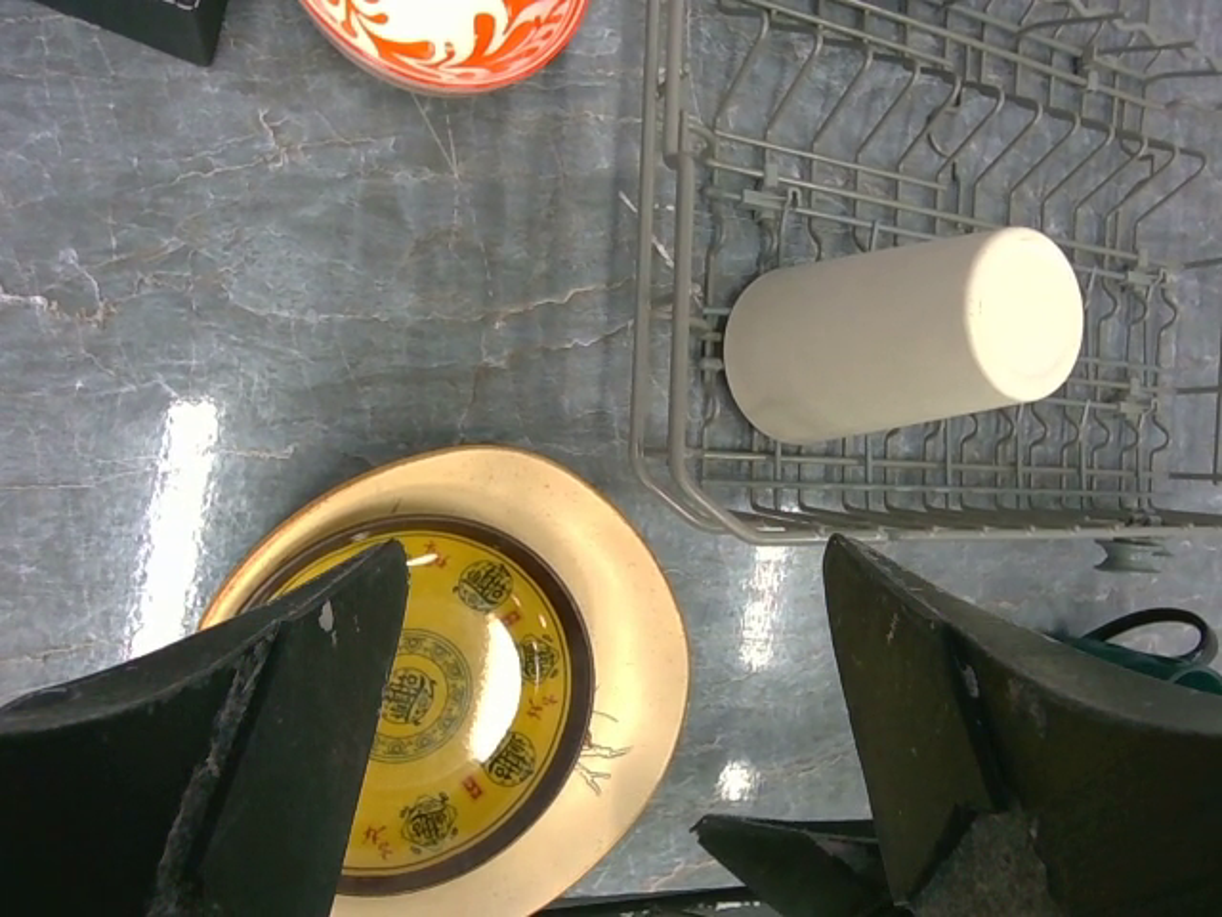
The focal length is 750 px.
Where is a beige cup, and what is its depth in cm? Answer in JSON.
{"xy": [923, 333], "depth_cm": 26.0}
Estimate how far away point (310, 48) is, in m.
0.294
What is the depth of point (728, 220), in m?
0.371
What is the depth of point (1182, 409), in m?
0.525
